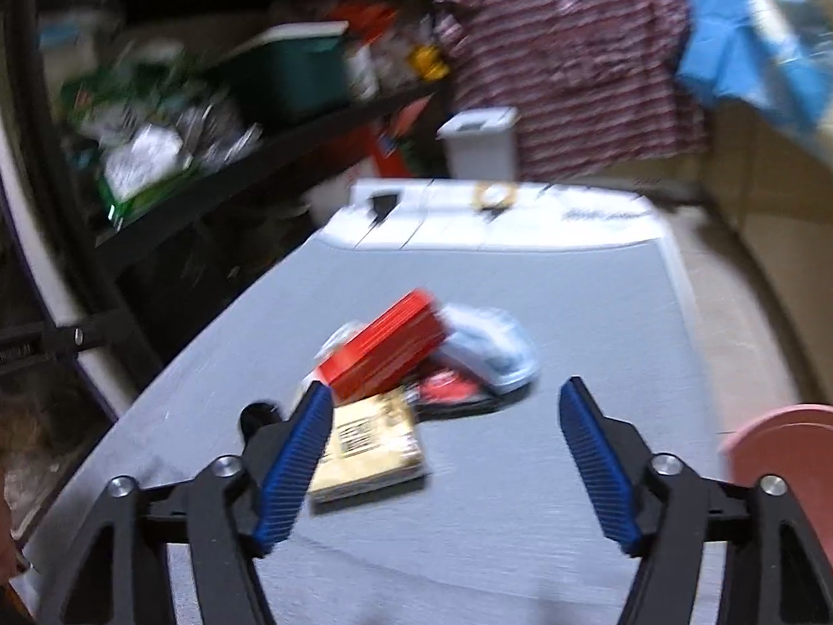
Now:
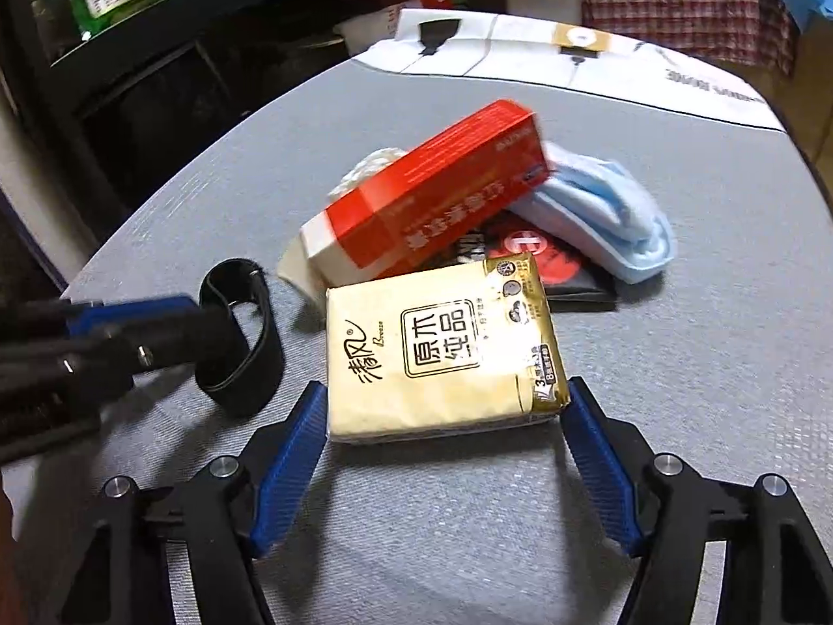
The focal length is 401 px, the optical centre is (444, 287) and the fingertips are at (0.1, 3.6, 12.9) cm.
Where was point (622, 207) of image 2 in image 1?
[494, 347]
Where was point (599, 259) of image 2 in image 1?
[485, 381]
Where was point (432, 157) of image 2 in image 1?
[374, 334]
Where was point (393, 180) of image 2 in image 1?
[352, 351]
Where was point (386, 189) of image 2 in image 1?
[349, 357]
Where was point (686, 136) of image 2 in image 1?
[569, 271]
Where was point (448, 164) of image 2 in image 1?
[383, 341]
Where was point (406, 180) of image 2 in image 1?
[360, 351]
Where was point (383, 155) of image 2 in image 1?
[348, 327]
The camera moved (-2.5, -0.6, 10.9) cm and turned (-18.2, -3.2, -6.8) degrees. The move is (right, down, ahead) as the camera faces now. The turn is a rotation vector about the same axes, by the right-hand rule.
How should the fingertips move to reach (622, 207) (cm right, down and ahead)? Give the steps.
Same point in image 1: (494, 347)
Lens distortion: too large to triangulate
Depth ≈ 14.4 cm
Right of the camera ≈ 7.0 cm
Down from the camera ≈ -3.1 cm
From the fingertips = (right, down, depth) − fingertips = (7.0, -3.1, 14.4) − (0.1, 3.6, 12.9) = (6.9, -6.7, 1.5) cm
Between the fingers? no
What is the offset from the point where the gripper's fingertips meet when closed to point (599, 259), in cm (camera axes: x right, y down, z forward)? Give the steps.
Same point in image 1: (485, 381)
Lens distortion: too large to triangulate
Depth ≈ 15.8 cm
Right of the camera ≈ 6.4 cm
Down from the camera ≈ -1.2 cm
From the fingertips = (right, down, depth) − fingertips = (6.4, -1.2, 15.8) − (0.1, 3.6, 12.9) = (6.3, -4.8, 2.9) cm
Between the fingers? no
